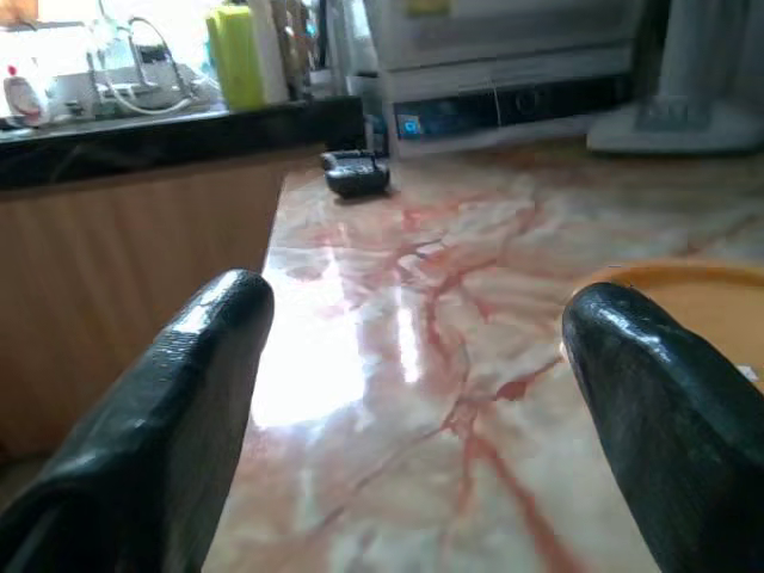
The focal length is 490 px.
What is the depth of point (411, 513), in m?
0.188
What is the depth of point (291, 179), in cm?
77.2
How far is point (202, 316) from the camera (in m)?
0.081
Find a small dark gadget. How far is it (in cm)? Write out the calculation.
Location: (356, 176)
Edge pixels: (326, 177), (389, 170)
Size in pixels = √((389 - 326)² + (177 - 170)²) = 63 px
True size ≈ 8.3 cm
Distance = focal length × true size / size in pixels = 490 × 8.3 / 63 = 64.6 cm
